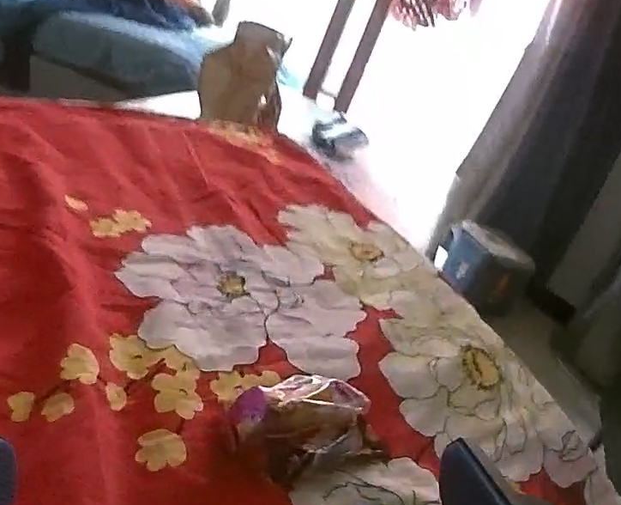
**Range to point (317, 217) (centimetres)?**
Roughly 48.1 cm.

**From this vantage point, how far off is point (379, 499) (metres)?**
Point (379, 499) sits about 0.232 m away.

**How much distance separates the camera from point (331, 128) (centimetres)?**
Point (331, 128) sits about 132.5 cm away.

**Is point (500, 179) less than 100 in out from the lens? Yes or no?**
Yes

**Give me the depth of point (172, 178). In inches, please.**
Somewhere near 17.7 in.

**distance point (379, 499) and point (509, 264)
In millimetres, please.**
Approximately 1678 mm.

